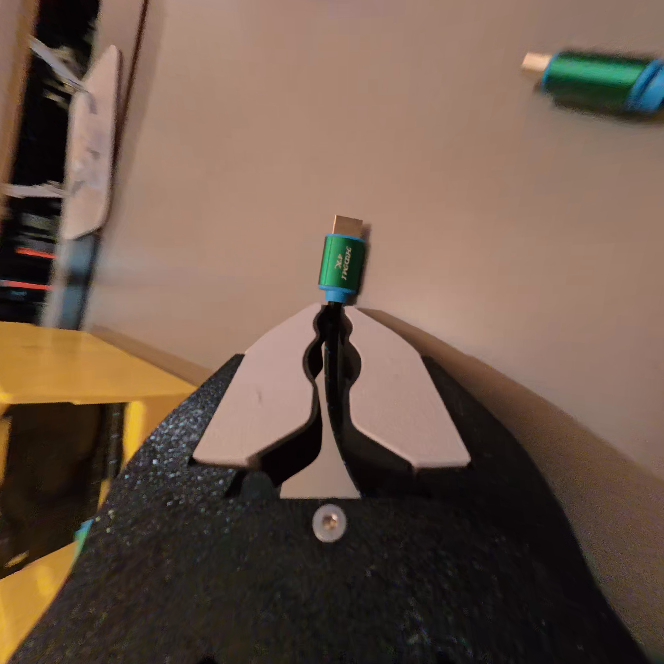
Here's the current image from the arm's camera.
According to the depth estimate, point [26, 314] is 1.547 m from the camera.
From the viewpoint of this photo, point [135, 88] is 0.310 m away.
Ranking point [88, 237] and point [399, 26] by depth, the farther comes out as point [88, 237].
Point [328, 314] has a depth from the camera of 0.140 m.
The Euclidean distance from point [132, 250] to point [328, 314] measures 0.271 m.
